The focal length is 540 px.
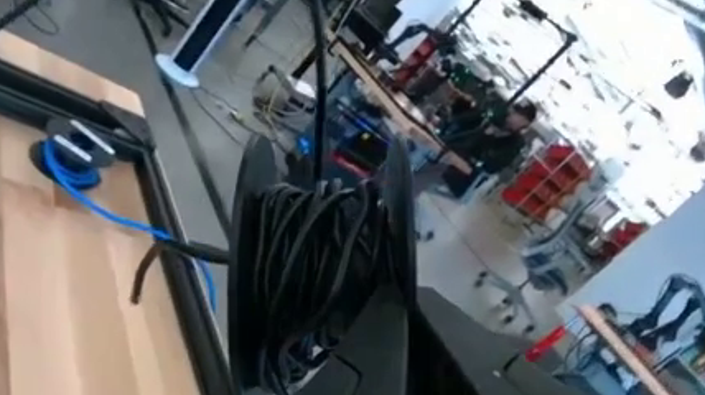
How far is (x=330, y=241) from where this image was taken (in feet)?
0.392

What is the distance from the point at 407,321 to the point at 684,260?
15.503ft

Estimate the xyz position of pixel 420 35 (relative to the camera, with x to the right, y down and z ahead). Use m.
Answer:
(0.446, -1.056, 3.519)

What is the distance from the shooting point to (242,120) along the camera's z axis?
11.319ft

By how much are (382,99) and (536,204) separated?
2.066 metres

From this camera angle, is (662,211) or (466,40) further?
(662,211)

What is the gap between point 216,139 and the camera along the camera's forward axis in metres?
2.961

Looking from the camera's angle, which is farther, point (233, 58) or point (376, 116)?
point (233, 58)

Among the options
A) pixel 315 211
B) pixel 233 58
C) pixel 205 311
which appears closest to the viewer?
pixel 315 211

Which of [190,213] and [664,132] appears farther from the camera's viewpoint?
[664,132]

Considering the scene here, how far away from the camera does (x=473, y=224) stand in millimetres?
4702

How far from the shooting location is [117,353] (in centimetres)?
39.7

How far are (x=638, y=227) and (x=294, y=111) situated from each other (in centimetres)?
292.1

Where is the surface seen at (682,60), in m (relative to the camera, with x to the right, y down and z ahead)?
(2.598, -1.080, 4.207)

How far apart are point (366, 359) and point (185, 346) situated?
1.387 ft

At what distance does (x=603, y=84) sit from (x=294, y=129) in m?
2.563

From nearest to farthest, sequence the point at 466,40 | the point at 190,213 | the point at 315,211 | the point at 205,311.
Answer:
the point at 315,211 → the point at 205,311 → the point at 190,213 → the point at 466,40

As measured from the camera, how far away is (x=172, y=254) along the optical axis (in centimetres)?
51.8

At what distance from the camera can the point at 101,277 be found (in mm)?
445

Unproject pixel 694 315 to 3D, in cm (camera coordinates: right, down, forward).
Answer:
(180.7, 62.3, 277.2)

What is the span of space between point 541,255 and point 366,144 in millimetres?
1920

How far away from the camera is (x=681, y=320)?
2.786 m

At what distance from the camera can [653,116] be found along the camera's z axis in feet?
14.139
